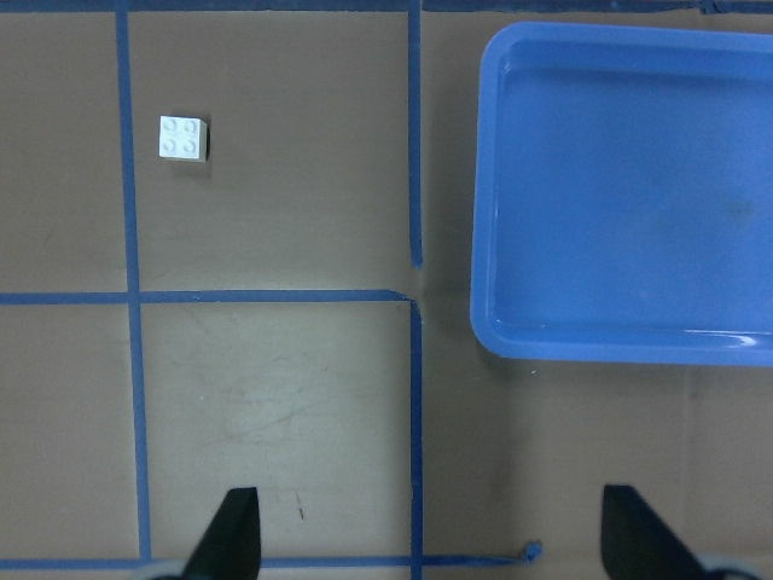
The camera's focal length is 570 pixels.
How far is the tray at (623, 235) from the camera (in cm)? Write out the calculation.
Actual span ~ 25.8 cm
Edges: (620, 360), (631, 28)
Span in the image = sqrt((631 - 620)**2 + (360 - 28)**2) = 332 px
Distance from the camera = focal length * actual span / span in the image = 570 * 25.8 / 332 = 44.3 cm
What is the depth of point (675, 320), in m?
0.483
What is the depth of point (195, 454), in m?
0.482
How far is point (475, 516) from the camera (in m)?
0.492
